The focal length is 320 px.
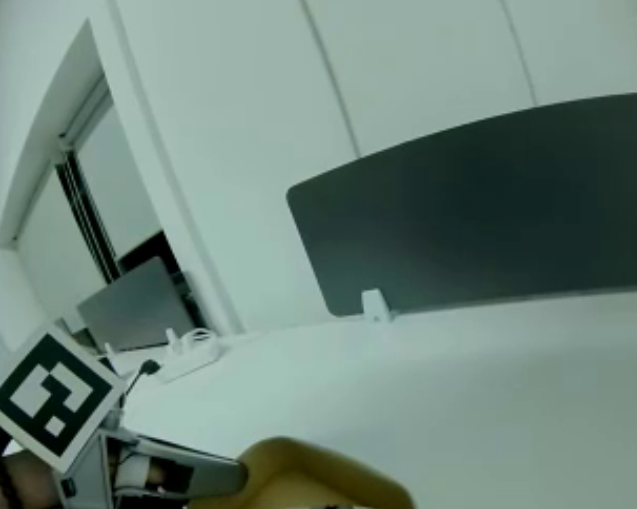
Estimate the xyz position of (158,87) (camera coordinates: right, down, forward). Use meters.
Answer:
(-0.387, -0.433, 0.757)

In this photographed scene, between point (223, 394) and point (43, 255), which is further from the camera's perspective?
point (43, 255)

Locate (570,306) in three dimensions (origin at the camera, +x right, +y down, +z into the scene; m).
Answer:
(0.341, 0.049, 0.360)

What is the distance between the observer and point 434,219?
44.0cm

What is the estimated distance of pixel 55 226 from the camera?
154.5 cm

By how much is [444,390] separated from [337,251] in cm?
29.1

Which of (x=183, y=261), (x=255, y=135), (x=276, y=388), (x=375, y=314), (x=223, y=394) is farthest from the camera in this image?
(x=183, y=261)

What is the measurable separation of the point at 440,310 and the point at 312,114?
0.420 meters

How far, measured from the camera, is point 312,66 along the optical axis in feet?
1.909

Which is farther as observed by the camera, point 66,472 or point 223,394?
point 223,394

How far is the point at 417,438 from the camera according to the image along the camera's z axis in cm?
23.8

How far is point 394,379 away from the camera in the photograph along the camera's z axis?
0.342 m

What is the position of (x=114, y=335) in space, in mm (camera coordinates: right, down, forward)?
(-791, 269, 1089)

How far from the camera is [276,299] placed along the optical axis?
30.19 inches

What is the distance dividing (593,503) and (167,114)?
986 millimetres

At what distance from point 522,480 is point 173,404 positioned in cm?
53.0

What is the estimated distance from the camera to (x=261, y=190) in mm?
703

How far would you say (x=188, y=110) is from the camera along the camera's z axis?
735mm

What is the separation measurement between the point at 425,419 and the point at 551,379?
0.133 meters

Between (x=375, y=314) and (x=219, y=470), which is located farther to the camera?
(x=375, y=314)

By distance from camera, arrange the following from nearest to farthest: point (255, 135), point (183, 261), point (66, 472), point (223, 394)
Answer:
point (66, 472) → point (223, 394) → point (255, 135) → point (183, 261)

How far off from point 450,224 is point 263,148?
1.366 feet

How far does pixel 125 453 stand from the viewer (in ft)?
0.494
